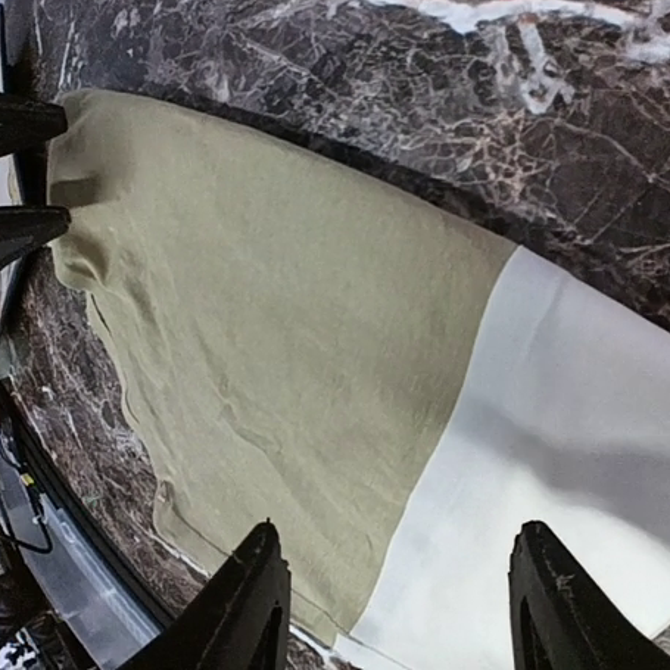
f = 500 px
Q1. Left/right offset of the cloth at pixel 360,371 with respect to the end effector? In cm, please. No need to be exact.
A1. Roughly 1 centimeter left.

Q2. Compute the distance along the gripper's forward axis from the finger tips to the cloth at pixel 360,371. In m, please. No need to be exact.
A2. 0.05 meters forward.

